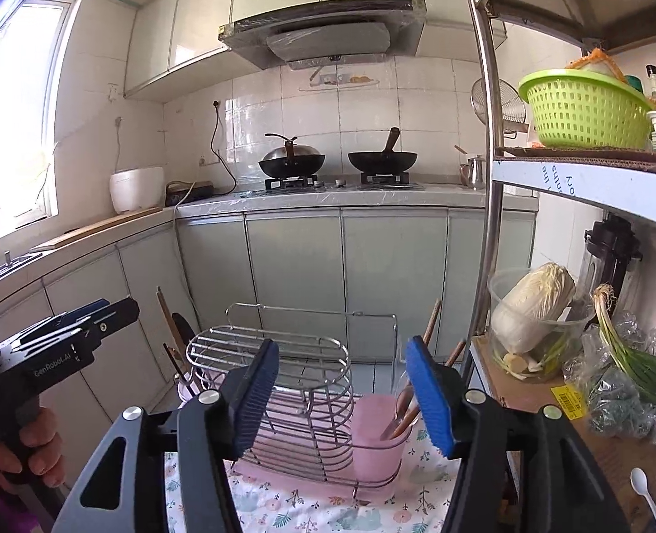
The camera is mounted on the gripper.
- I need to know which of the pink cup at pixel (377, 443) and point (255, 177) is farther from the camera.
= point (255, 177)
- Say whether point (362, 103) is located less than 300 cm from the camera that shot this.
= yes
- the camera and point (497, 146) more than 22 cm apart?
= yes
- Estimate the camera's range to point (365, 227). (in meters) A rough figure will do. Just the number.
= 1.01
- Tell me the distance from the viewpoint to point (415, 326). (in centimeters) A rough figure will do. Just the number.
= 111
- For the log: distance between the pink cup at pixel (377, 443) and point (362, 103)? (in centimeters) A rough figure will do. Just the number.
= 155
